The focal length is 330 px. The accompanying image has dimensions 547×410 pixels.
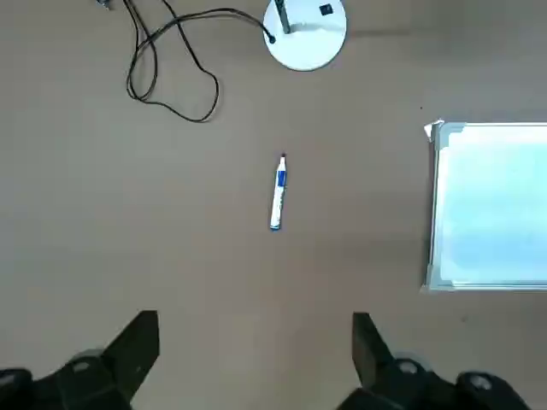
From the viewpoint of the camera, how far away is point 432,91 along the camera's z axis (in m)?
0.564

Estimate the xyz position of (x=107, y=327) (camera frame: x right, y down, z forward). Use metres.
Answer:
(-0.327, 0.230, 0.642)

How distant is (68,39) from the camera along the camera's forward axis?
578mm

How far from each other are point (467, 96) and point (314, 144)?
27.2 cm

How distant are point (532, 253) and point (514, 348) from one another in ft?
0.611

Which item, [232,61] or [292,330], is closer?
[232,61]

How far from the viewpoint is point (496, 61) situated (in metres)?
0.553

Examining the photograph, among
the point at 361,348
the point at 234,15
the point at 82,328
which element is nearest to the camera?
the point at 361,348

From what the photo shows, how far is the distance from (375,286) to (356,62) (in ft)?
1.308

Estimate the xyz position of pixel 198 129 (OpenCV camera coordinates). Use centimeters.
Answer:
(-13.5, -14.3, 58.9)

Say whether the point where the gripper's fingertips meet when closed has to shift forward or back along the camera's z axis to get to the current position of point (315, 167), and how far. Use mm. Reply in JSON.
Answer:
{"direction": "forward", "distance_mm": 432}

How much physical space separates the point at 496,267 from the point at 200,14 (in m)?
0.685

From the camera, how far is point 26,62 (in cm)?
58.5

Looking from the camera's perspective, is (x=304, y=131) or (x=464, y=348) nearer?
(x=304, y=131)

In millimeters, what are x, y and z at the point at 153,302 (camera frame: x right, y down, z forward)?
(-232, 178, 631)

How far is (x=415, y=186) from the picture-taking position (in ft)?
1.921

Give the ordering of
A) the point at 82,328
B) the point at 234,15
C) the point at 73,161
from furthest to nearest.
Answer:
1. the point at 82,328
2. the point at 73,161
3. the point at 234,15

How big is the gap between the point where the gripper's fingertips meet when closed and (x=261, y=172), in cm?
45.3

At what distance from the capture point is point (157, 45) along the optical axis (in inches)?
22.58

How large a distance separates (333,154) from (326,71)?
5.58 inches

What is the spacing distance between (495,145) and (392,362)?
0.596 meters

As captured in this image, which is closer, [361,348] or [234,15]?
[361,348]

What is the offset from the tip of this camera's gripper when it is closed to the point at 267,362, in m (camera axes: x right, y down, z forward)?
(-0.007, 0.244, 0.481)

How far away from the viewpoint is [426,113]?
569mm

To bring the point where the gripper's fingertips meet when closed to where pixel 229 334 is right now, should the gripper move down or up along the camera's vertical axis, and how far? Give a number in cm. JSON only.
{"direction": "down", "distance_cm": 18.8}

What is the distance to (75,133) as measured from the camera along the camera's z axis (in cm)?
59.8

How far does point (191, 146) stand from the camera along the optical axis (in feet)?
1.945
